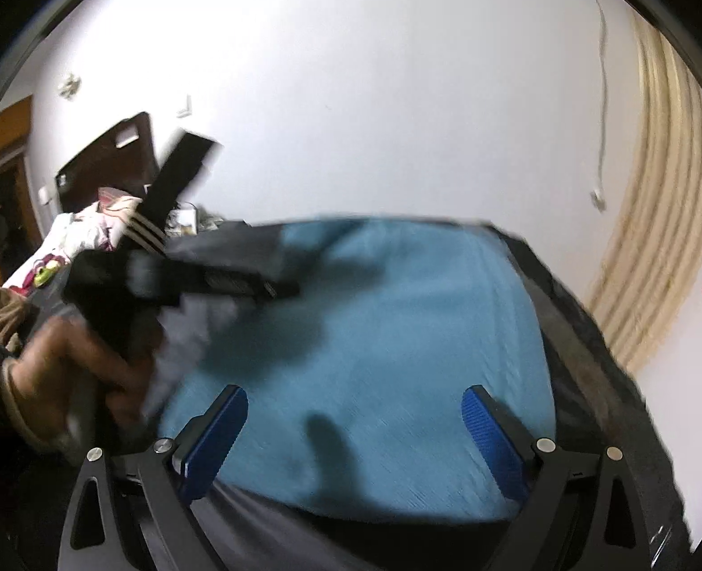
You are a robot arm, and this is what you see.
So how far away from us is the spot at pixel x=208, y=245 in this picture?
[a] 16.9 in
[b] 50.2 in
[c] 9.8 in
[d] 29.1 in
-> a
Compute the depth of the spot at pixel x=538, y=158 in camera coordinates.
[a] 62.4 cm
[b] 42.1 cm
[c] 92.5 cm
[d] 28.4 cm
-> a
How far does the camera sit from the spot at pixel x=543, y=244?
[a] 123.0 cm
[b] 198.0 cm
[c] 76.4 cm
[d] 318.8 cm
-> c
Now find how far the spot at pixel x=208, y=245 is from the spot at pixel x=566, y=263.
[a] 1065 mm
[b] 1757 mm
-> a
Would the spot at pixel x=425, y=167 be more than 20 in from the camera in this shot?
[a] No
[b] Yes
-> b
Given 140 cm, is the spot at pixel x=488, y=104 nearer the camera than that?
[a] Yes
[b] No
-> a
